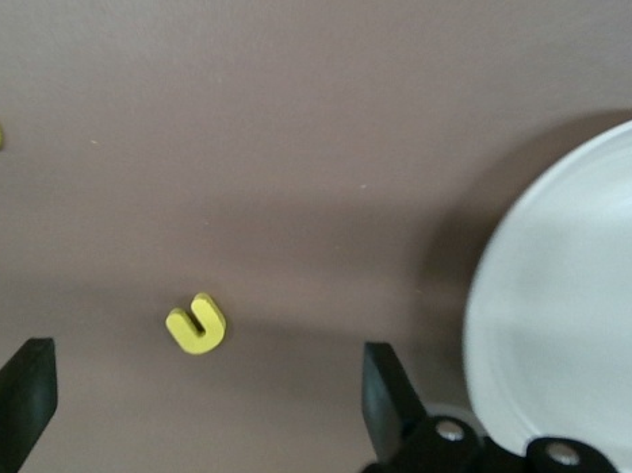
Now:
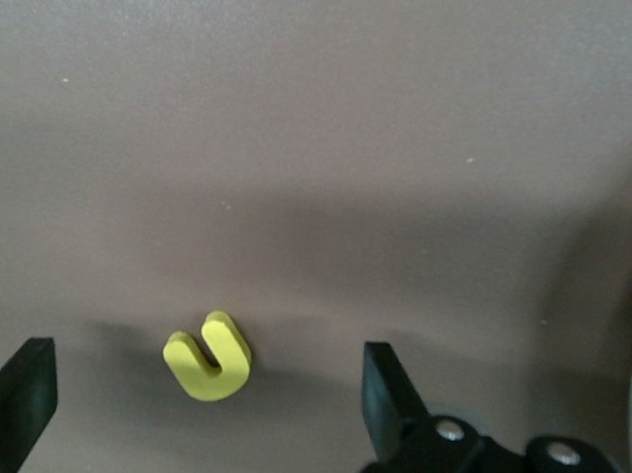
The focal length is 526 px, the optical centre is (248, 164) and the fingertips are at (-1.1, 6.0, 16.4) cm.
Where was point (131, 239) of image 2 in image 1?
[141, 247]
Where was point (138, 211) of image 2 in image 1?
[145, 227]
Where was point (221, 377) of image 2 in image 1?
[205, 337]
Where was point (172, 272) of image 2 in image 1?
[170, 267]
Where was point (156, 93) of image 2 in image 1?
[155, 149]
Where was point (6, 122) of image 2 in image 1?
[53, 171]
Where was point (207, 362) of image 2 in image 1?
[195, 328]
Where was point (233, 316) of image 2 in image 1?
[212, 296]
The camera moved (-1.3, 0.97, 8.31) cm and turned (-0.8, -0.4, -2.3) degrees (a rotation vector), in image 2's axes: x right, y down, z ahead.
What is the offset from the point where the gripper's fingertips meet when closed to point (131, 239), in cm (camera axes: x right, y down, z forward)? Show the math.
Match in image 1: (141, 247)
Lens distortion: small
Corrected for the turn = (141, 247) rotated by (0.8, 0.4, 2.3) degrees = (142, 235)
Disparity in x = 142 − 131 = 11 px
Pixels from centre = 142 − 248 = -106 px
Depth = (focal length × move right − pixels from centre × move ahead) / disparity = (526 × (-1.3) − (-106) × 8.31) / 11 = (-683.8 − (-880.86)) / 11 = 197.06 / 11 = 17.9 cm
Right of the camera = (x − centre x) × depth / focal length = (131 − 248) × 17.9 / 526 = -4.0 cm
Down from the camera = (y − centre y) × depth / focal length = (239 − 164) × 17.9 / 526 = 2.6 cm
From the fingertips = (right, down, depth) − fingertips = (-4.0, 2.6, 17.9) − (-1.1, 6.0, 16.4) = (-2.9, -3.4, 1.5) cm
Between the fingers? no
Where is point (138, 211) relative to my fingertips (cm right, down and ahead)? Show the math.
Match in image 1: (145, 227)
Lens distortion: small, but the point shifts too little to triangulate reliably
Estimated depth ≈ 16.8 cm
Right of the camera = (x − centre x) × depth / focal length = (138 − 248) × 16.8 / 526 = -3.5 cm
Down from the camera = (y − centre y) × depth / focal length = (211 − 164) × 16.8 / 526 = 1.5 cm
From the fingertips = (right, down, depth) − fingertips = (-3.5, 1.5, 16.8) − (-1.1, 6.0, 16.4) = (-2.4, -4.5, 0.4) cm
Between the fingers? no
